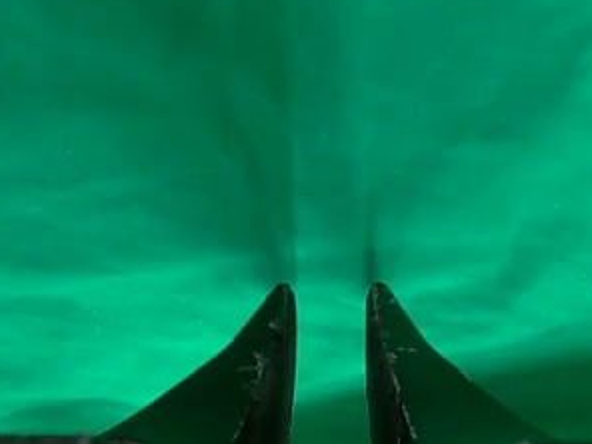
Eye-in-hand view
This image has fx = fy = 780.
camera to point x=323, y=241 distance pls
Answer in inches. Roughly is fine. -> Estimated at 6 inches.
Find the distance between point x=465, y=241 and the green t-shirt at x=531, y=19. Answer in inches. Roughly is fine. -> Just about 2 inches.
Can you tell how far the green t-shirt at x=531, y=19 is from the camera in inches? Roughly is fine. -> Estimated at 4 inches.
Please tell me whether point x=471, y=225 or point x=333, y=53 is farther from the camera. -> Point x=471, y=225, it's more distant.
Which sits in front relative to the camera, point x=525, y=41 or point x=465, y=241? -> Should be point x=525, y=41.
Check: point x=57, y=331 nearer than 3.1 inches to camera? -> no
